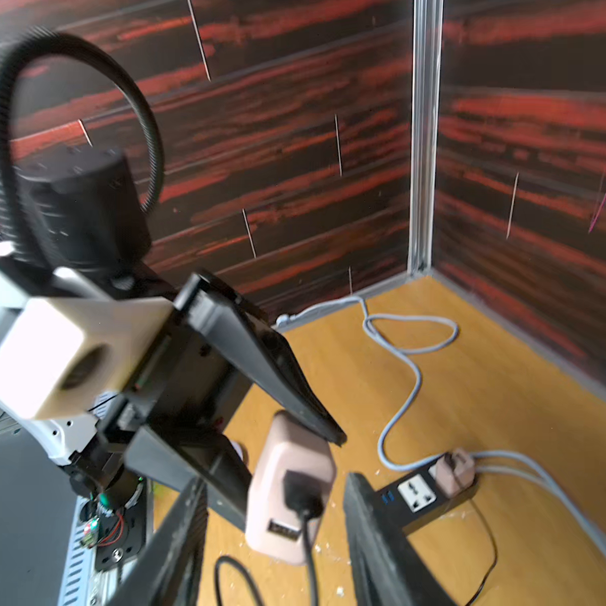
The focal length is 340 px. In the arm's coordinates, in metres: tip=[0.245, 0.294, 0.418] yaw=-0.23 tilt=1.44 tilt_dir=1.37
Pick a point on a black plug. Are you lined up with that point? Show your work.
Black plug: at (301, 496)
Going straight down, the gripper lands at: (296, 565)
Error right in the image ~ 0.005 m
Error up in the image ~ 0.014 m
Image right, in the arm's axes = (cos(yaw), sin(yaw)) = (cos(-0.23), sin(-0.23)) = (0.974, -0.228)
Image up, in the arm's axes = (-sin(yaw), cos(yaw)) = (0.228, 0.974)
Move = error right * image right + error up * image up = 0.005 * (0.974, -0.228) + 0.014 * (0.228, 0.974) = (0.008, 0.012) m
Target = tip + move = (0.245, 0.294) + (0.008, 0.012) = (0.253, 0.306) m
Distance to move = sqrt(0.008**2 + 0.012**2) = 0.014 m
Lined up (within 0.02 m)? 0.014 < 0.02, so yes
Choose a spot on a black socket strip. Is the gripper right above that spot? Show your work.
Black socket strip: at (426, 494)
Going straight down, the gripper lands at: (296, 565)
Error right in the image ~ 0.127 m
Error up in the image ~ 0.182 m
Image right, in the arm's axes = (cos(yaw), sin(yaw)) = (cos(-0.23), sin(-0.23)) = (0.974, -0.228)
Image up, in the arm's axes = (-sin(yaw), cos(yaw)) = (0.228, 0.974)
Move = error right * image right + error up * image up = 0.127 * (0.974, -0.228) + 0.182 * (0.228, 0.974) = (0.165, 0.148) m
Target = tip + move = (0.245, 0.294) + (0.165, 0.148) = (0.410, 0.442) m
Distance to move = sqrt(0.165**2 + 0.148**2) = 0.222 m
Lined up (within 0.02 m)? 0.222 >= 0.02, so no
